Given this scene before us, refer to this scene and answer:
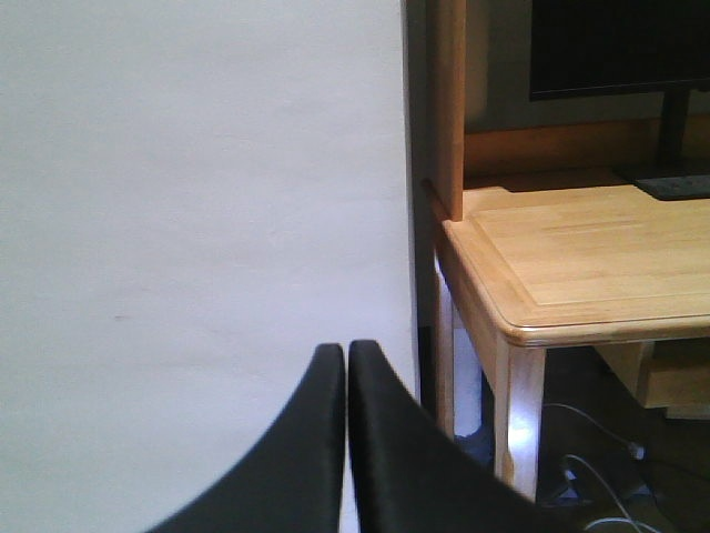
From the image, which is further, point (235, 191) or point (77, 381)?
point (77, 381)

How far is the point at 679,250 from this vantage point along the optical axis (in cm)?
65.5

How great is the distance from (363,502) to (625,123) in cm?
104.0

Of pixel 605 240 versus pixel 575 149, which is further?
pixel 575 149

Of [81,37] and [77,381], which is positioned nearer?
[81,37]

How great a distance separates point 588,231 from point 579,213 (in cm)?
6.6

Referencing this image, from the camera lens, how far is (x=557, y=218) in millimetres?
780

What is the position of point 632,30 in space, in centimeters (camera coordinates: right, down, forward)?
(40.1, -29.5, 77.6)

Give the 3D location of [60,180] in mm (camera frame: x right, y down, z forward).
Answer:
(-393, -86, 768)

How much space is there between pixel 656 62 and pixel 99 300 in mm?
887

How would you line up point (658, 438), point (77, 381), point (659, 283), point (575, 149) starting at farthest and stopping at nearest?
point (658, 438) > point (575, 149) > point (77, 381) > point (659, 283)

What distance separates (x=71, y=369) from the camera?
0.888m

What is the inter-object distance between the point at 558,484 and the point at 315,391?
4.352 feet

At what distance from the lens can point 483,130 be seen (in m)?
1.003

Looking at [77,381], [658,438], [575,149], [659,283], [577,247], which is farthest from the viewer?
[658,438]

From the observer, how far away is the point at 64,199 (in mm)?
778

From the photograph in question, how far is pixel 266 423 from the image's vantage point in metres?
0.935

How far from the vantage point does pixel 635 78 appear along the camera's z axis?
0.804m

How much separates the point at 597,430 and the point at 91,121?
132.7 cm

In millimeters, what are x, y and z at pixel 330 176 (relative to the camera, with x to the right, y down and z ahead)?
(-20, -93, 770)

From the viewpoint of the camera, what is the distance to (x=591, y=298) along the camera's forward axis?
569 millimetres

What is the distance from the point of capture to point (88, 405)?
915 millimetres

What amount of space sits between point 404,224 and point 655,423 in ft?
3.379
